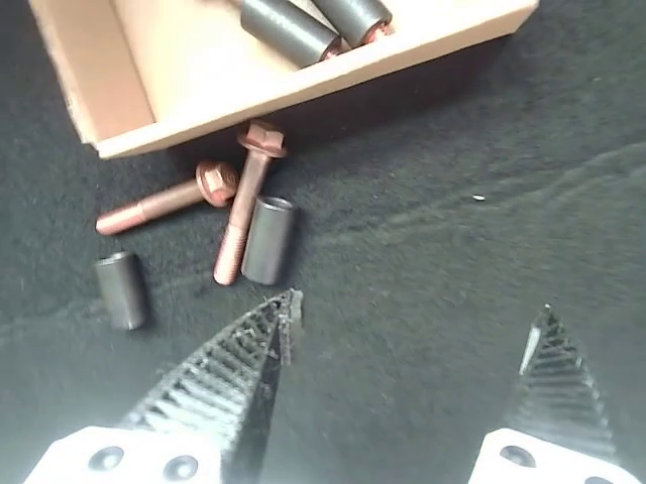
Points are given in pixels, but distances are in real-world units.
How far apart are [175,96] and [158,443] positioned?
6.48 inches

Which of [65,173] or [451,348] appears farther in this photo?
[65,173]

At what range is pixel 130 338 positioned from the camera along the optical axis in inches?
9.51

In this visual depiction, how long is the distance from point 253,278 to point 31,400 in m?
0.18

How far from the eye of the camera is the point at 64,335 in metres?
0.25

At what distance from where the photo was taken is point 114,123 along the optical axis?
18.0 cm

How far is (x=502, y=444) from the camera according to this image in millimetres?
78

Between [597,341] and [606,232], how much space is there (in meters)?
0.04

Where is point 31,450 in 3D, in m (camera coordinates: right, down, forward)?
(-0.186, 0.128, 0.279)

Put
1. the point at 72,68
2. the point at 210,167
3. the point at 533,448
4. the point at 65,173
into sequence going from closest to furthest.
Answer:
the point at 533,448 < the point at 72,68 < the point at 210,167 < the point at 65,173

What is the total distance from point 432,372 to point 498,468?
0.14 m

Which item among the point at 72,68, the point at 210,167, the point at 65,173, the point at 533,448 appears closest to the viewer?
the point at 533,448

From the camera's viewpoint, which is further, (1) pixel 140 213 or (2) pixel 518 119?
(1) pixel 140 213

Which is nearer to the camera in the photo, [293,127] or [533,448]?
[533,448]

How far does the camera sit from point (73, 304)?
0.24 m

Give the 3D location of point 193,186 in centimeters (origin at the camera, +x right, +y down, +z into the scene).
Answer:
(-6.3, -2.5, 20.3)

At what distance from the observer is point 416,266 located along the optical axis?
0.646 feet

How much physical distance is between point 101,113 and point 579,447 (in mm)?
184

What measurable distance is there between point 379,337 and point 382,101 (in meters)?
0.10

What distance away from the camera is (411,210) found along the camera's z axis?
0.19 meters

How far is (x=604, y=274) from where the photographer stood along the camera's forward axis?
7.08 inches

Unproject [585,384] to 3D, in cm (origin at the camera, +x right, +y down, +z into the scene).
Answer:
(5.1, 2.9, 9.3)

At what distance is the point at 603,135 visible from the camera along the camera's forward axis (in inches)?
6.66
